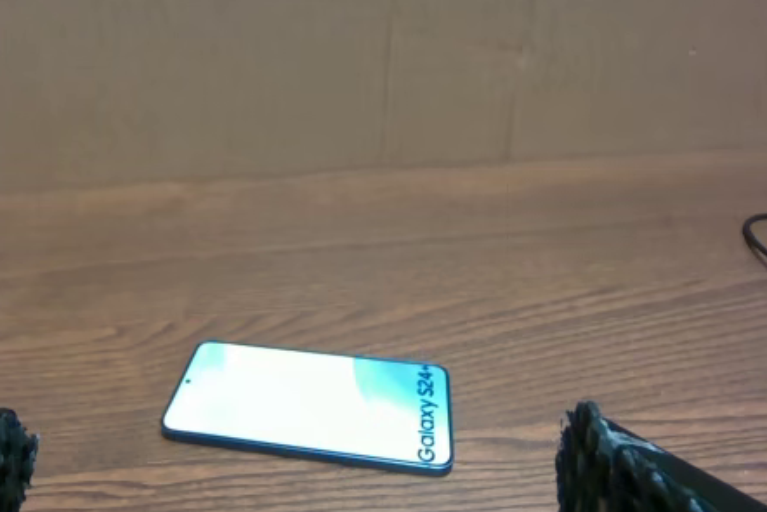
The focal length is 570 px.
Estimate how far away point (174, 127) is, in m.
0.588
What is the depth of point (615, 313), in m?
0.395
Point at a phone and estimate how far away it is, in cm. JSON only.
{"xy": [278, 401], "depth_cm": 31.6}
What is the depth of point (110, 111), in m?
0.573
